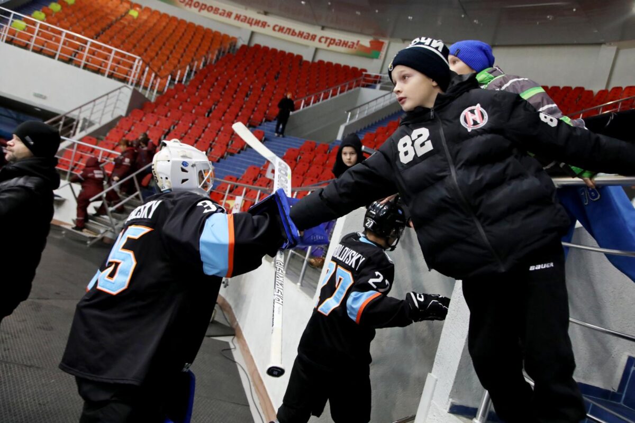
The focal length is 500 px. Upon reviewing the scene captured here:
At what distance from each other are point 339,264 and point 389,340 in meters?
0.64

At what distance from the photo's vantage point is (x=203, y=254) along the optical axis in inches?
68.8

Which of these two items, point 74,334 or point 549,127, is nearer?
point 549,127

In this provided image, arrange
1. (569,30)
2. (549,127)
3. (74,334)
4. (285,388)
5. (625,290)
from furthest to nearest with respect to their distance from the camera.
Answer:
(569,30)
(285,388)
(625,290)
(74,334)
(549,127)

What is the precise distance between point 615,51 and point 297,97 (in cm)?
878

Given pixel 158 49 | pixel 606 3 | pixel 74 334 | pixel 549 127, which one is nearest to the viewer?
pixel 549 127

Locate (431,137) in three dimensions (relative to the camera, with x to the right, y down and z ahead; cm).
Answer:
(35, -23, 154)

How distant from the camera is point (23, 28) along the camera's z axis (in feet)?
45.6

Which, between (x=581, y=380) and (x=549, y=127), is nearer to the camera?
(x=549, y=127)

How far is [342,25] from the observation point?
17.8 metres

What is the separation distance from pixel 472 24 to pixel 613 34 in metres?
3.51

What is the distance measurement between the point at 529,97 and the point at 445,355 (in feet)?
3.40

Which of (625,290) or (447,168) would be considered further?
(625,290)

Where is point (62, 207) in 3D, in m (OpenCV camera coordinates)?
(-5.10, -0.09, 10.05)

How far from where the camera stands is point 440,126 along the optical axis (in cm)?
155

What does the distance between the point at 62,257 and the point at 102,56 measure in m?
9.18

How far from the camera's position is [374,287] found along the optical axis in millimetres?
2490

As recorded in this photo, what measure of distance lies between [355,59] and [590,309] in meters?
16.9

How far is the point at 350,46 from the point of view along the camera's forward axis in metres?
18.3

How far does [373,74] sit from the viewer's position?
17.1 meters

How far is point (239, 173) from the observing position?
1184 cm

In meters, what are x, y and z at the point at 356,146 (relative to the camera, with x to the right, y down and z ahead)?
(0.31, -0.51, 3.99)

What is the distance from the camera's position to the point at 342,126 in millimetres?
14039
